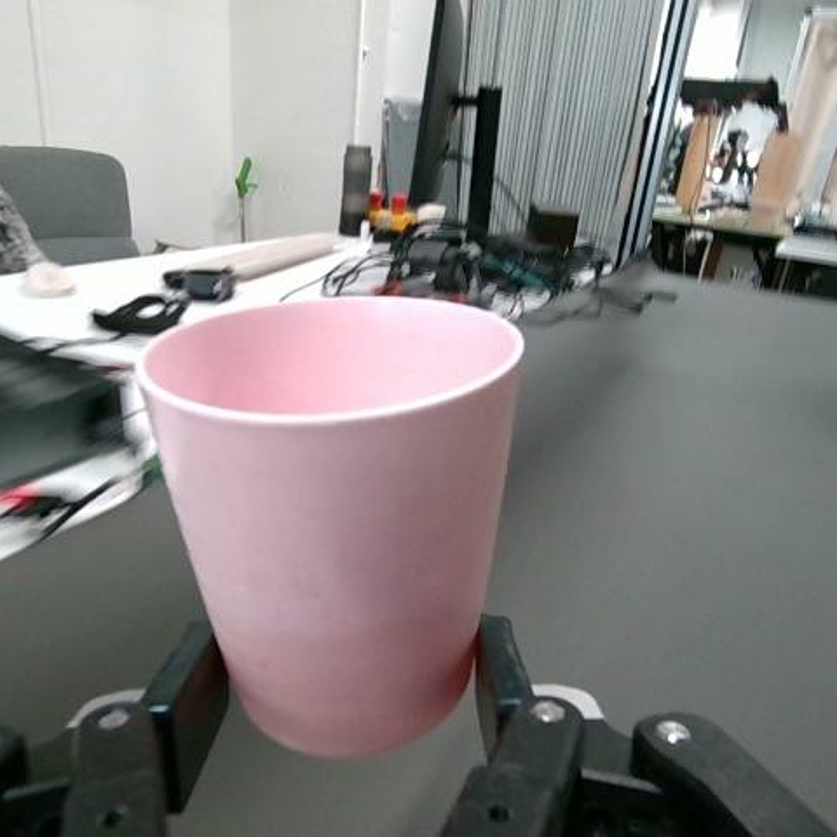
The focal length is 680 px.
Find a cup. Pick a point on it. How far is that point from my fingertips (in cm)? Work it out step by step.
Where the fingertips would meet: at (352, 681), depth ~ 16.4 cm
Cup: at (332, 431), depth ~ 8.8 cm
Forward = object depth - fingertip depth = 8.8 - 16.4 = -7.6 cm
Right of the fingertips ~ 0.2 cm
Down from the fingertips ~ -6.1 cm
Straight-line distance = sqrt(forward**2 + right**2 + down**2) = sqrt((-7.6)**2 + 0.2**2 + (-6.1)**2) = 9.7 cm
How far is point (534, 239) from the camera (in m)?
1.395
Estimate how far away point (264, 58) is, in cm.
247.3
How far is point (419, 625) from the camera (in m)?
0.115
